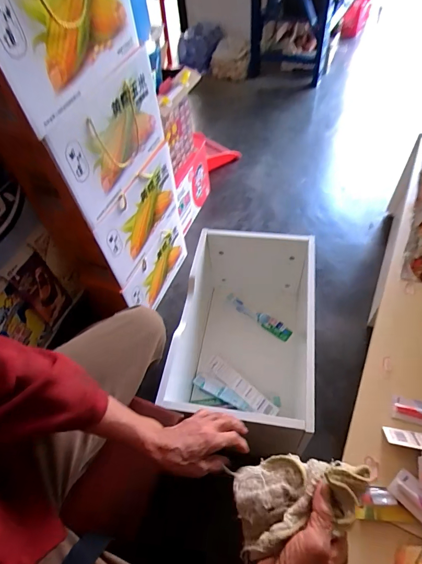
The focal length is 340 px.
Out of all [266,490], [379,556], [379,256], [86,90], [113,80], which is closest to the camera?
[266,490]

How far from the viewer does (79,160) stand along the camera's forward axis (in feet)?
2.029

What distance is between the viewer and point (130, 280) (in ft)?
3.001

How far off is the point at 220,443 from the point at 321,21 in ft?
5.817

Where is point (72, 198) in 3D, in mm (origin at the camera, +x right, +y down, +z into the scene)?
(-261, -158, 646)

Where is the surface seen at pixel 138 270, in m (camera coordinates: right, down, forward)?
(-0.199, -0.032, 0.935)

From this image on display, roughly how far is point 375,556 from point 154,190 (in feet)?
2.707

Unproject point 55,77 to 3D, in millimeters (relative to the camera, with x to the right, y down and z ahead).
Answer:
(-241, -315, 529)

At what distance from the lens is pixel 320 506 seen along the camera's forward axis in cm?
33.2

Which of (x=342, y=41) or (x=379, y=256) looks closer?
(x=379, y=256)

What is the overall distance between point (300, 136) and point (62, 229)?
125.9 centimetres

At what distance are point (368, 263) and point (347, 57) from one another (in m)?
1.479

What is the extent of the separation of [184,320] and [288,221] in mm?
679

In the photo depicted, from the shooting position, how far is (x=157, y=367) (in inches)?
33.45

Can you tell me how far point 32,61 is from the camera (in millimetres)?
483

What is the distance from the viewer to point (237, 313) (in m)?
1.033

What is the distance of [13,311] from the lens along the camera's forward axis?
759 millimetres

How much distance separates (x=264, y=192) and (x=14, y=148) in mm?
953

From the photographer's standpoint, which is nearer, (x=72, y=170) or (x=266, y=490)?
(x=266, y=490)

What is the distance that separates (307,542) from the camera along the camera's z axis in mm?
310

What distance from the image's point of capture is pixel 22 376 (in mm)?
378

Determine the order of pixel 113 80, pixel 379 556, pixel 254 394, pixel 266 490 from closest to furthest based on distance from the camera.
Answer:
pixel 266 490 < pixel 379 556 < pixel 113 80 < pixel 254 394

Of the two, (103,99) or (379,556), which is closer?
(379,556)
